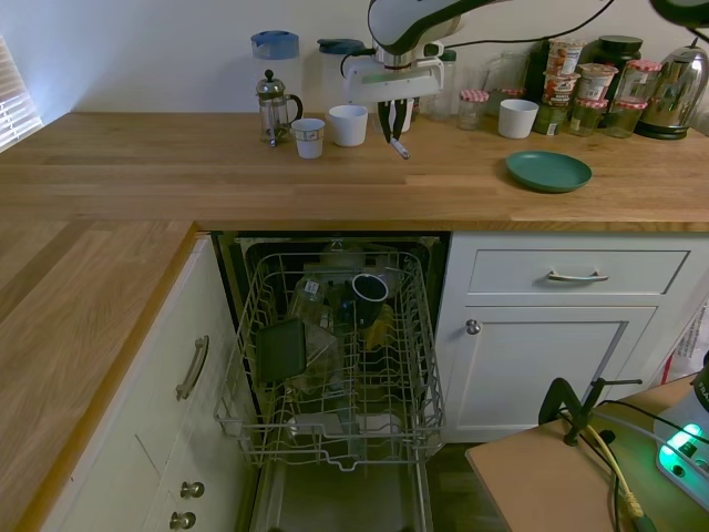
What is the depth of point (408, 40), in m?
0.639
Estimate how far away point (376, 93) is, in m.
0.843
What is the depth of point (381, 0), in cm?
62.9
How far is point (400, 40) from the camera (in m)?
0.643
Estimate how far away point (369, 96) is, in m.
0.845
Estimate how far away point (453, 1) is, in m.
0.572
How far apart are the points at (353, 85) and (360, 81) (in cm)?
1.5
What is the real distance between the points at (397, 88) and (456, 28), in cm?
16.7
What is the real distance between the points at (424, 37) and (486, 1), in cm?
11.8
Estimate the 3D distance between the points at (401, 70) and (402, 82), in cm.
3.2
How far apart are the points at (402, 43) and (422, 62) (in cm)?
18.3
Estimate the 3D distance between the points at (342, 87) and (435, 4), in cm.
28.3
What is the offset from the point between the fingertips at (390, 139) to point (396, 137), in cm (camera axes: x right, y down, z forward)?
1.1, 0.1, -1.2
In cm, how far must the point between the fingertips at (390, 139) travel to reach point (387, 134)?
2.4
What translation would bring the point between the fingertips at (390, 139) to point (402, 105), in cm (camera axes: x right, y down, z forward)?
2.0, -5.0, -5.9
